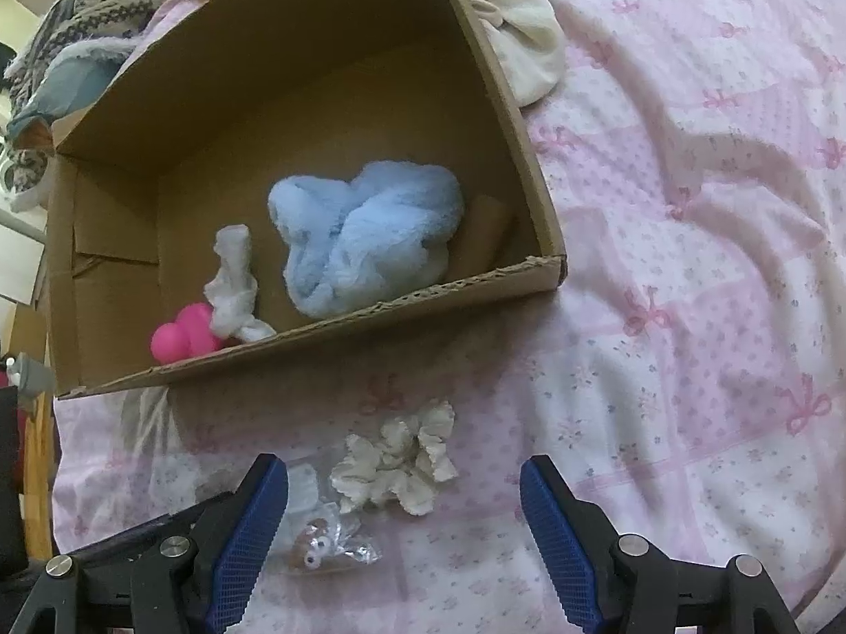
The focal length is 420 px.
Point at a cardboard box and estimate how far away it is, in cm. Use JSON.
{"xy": [519, 152], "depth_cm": 10.7}
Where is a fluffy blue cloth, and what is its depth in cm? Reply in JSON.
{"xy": [369, 236], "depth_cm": 16.0}
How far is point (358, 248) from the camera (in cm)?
16.1
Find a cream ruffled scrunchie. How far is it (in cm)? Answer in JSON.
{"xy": [400, 472], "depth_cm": 16.6}
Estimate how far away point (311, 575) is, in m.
0.19
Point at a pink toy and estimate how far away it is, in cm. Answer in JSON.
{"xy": [182, 342], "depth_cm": 24.2}
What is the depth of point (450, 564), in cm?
16.2
